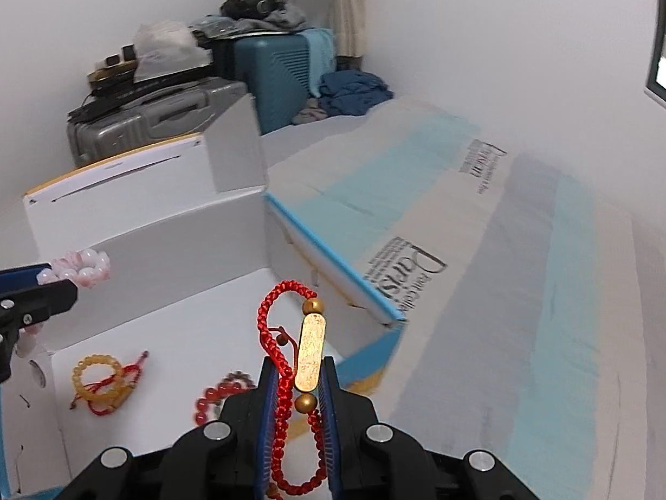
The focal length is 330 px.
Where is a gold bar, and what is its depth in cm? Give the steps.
Pixel: (312, 335)
Edges: (305, 392), (314, 312)
Span in the image = sqrt((314 - 305)^2 + (392 - 312)^2) = 81 px
Actual span: about 3.0 cm
Distance from the camera = focal length * actual span / span in the image = 330 * 3.0 / 81 = 12.2 cm
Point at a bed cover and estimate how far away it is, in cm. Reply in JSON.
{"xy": [562, 343], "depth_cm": 39.4}
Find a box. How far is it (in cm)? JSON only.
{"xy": [194, 267], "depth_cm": 39.3}
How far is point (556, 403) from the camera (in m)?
0.32
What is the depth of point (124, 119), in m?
0.57
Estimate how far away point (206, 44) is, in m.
0.71
